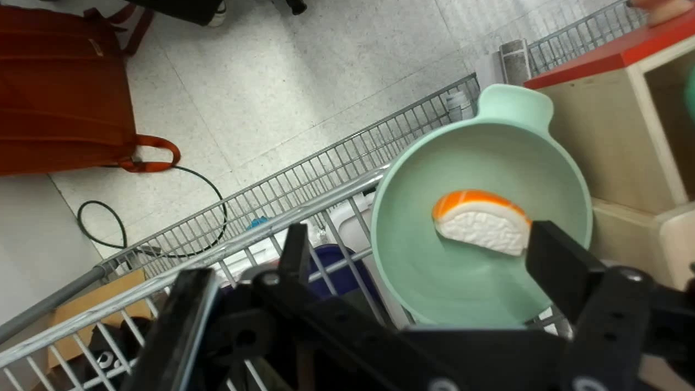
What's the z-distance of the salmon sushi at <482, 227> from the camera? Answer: ~9.4 inches
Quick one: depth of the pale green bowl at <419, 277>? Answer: ~9.8 inches
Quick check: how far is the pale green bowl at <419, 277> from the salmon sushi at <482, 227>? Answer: ~1.9 inches
